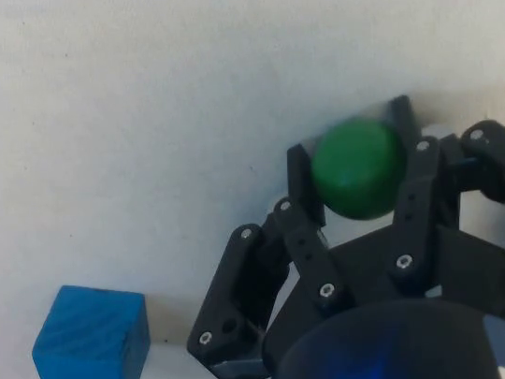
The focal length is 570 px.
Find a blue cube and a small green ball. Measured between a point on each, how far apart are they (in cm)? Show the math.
Blue cube: pixel (93, 342), depth ≈ 31.5 cm
Small green ball: pixel (358, 162), depth ≈ 22.9 cm
Difference in the image plane ≈ 16.3 cm
Depth difference = 31.5 - 22.9 = 8.6 cm
Distance = sqrt(difference in the image plane^2 + depth difference^2) = sqrt(16.3^2 + 8.6^2) = 18.4 cm
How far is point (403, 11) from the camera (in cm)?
22.0
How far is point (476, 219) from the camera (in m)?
0.286
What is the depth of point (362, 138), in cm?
23.3
